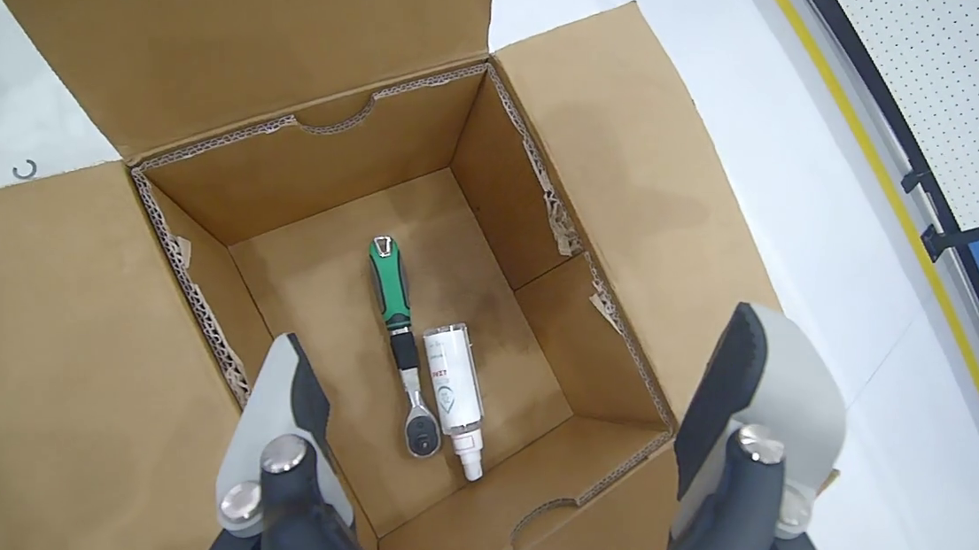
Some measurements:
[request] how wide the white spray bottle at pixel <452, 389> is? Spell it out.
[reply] Four centimetres.
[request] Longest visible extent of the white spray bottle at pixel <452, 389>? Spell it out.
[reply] Thirteen centimetres.
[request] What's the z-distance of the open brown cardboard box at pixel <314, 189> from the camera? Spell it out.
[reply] Thirty-five centimetres.
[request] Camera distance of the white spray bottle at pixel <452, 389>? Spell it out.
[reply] Thirty-six centimetres.
